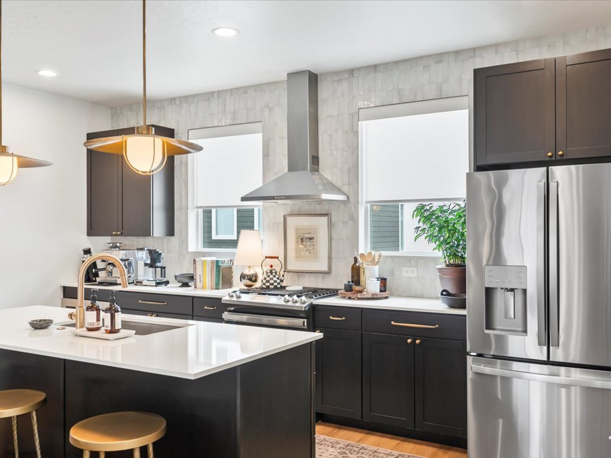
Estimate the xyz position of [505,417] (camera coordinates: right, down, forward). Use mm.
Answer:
(1142, 1077, 3215)

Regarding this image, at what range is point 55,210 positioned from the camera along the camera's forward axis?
5509 millimetres

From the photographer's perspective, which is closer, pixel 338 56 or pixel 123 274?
pixel 123 274

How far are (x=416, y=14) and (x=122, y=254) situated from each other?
140 inches

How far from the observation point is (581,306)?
9.93 feet

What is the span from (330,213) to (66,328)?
2.43 metres

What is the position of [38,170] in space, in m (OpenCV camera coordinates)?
(-2.56, -0.56, 5.32)

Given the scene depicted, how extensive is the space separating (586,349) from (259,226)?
304cm

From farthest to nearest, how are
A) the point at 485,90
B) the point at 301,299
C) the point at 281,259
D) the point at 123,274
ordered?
the point at 281,259
the point at 301,299
the point at 485,90
the point at 123,274

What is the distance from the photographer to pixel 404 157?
4492mm

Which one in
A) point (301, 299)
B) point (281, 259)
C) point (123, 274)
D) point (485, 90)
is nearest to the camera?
point (123, 274)

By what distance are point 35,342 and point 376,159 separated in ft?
9.74

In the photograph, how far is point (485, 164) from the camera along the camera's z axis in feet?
11.5

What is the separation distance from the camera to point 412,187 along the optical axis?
444 centimetres

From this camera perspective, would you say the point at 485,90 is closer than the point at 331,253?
Yes

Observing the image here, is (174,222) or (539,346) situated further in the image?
(174,222)

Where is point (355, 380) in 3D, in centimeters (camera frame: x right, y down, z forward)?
(36, 110, 405)

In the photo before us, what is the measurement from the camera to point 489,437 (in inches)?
129

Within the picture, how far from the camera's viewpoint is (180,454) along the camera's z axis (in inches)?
96.2

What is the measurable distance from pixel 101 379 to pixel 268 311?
179cm

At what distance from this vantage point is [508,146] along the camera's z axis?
11.3 feet

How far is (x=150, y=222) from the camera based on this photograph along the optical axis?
17.7 ft

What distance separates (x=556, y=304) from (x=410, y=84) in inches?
84.3
